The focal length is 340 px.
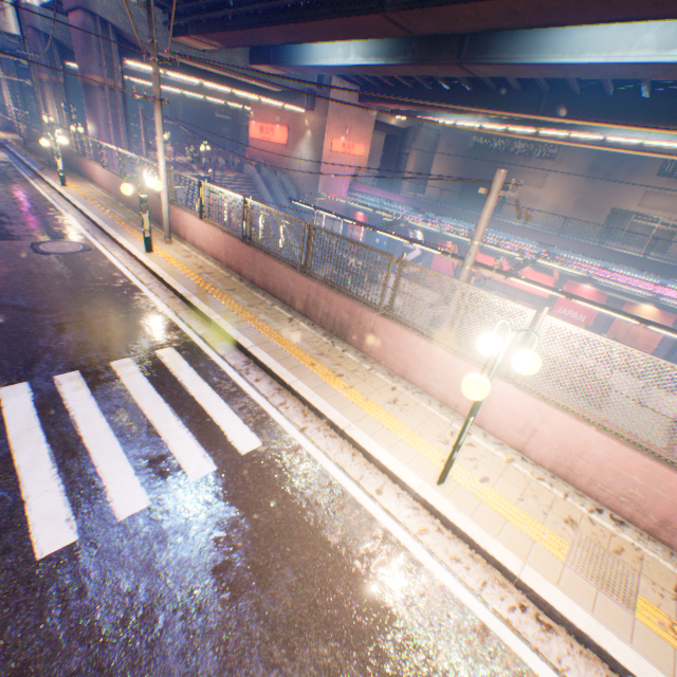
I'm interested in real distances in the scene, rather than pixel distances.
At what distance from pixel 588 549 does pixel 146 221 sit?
12.3m

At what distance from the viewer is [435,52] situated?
15266mm

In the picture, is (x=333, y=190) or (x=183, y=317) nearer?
(x=183, y=317)

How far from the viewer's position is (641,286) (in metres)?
20.4

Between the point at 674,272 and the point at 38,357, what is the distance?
29.2m

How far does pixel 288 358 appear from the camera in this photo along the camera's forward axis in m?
6.78

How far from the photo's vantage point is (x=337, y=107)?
30.0 m

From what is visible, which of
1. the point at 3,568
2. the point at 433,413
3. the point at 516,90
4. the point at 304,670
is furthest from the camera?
the point at 516,90

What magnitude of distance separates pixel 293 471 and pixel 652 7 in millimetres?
12840

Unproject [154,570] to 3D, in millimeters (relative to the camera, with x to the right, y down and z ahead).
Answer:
(-1852, 2343, 3416)

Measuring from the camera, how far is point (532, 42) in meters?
12.8

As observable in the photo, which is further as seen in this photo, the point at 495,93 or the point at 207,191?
the point at 495,93

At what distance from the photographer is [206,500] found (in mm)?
4141

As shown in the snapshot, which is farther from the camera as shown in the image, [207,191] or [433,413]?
[207,191]

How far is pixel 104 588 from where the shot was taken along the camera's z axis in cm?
322

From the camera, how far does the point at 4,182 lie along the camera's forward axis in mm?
16266

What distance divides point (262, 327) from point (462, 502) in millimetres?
5247

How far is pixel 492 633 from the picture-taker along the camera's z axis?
11.3 feet

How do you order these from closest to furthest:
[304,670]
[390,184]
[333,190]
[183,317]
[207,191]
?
[304,670] < [183,317] < [207,191] < [333,190] < [390,184]

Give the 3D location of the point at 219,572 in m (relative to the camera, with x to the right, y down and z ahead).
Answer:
(-1.23, 2.42, 3.49)

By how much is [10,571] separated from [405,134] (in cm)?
4584

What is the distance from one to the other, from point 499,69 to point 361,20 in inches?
254

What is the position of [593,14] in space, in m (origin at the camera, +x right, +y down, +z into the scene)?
(6.53, -8.28, 8.65)
